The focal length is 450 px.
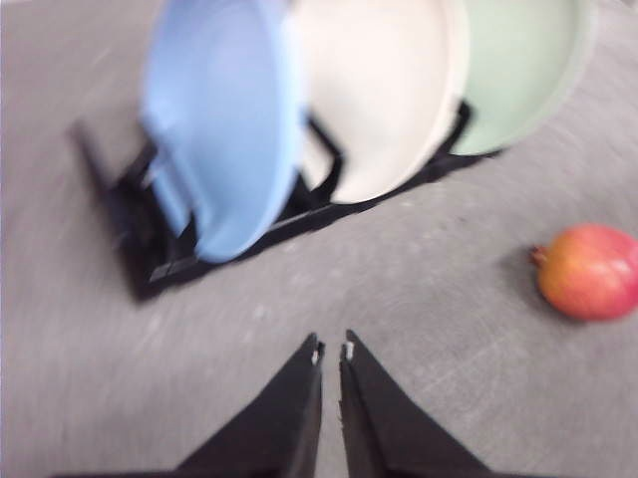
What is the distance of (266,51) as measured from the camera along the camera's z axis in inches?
11.71

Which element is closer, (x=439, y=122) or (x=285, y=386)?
(x=285, y=386)

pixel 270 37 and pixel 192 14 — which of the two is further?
pixel 192 14

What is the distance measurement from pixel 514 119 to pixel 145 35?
1.481 ft

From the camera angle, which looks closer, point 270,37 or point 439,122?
point 270,37

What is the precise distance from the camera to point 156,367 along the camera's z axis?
1.062 ft

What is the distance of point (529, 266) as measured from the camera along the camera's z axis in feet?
1.385

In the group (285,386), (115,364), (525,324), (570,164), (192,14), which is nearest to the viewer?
(285,386)

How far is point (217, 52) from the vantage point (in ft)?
1.142

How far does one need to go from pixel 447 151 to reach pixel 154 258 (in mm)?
293

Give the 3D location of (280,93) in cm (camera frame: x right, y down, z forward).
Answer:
(-3.3, -9.3, 29.0)

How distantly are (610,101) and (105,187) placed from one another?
633mm

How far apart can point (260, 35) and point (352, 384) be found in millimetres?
267

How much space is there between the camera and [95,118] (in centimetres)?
46.8

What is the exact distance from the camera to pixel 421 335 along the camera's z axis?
36.4cm

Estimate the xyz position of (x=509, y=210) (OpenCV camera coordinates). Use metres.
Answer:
(0.182, -0.029, 0.465)

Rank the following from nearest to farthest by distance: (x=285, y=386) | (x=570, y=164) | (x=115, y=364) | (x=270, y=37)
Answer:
(x=285, y=386)
(x=270, y=37)
(x=115, y=364)
(x=570, y=164)

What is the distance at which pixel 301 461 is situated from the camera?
0.276ft

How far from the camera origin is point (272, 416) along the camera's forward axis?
0.274 feet

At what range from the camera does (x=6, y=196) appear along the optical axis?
0.395 metres

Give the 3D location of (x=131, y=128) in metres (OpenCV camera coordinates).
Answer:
(-0.205, -0.112, 0.466)

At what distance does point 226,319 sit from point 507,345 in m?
0.227

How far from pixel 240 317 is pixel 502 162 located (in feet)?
1.111
